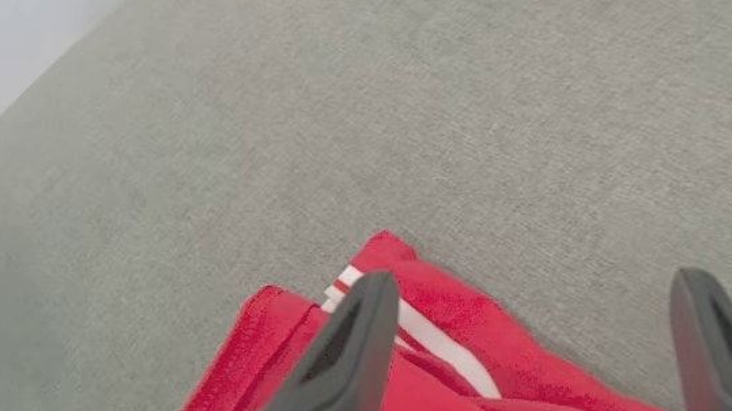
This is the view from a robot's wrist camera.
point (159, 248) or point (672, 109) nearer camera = point (672, 109)
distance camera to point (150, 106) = 18.4 inches
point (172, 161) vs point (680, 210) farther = point (172, 161)
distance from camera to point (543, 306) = 10.2 inches
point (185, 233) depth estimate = 15.2 inches
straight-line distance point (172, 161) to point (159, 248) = 2.3 inches
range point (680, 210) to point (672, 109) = 2.1 inches
